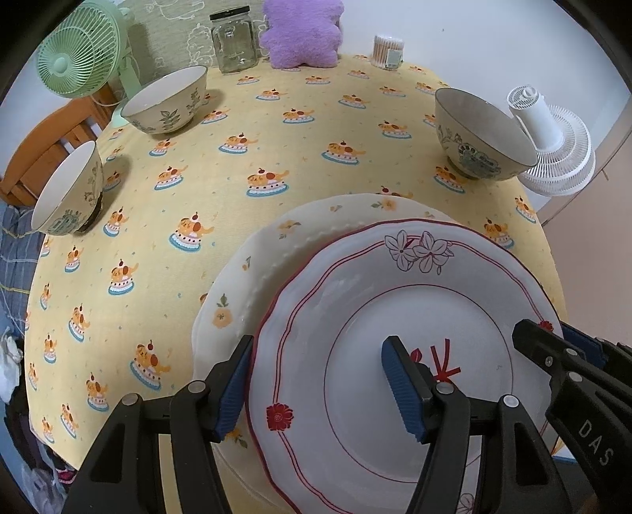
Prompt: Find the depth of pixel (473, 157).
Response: 165 mm

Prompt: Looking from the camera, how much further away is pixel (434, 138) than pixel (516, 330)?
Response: 133 mm

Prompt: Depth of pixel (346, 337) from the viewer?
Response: 123 mm

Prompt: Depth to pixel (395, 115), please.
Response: 251 mm

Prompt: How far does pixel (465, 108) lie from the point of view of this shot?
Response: 191 mm

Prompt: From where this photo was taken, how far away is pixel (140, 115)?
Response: 171 mm

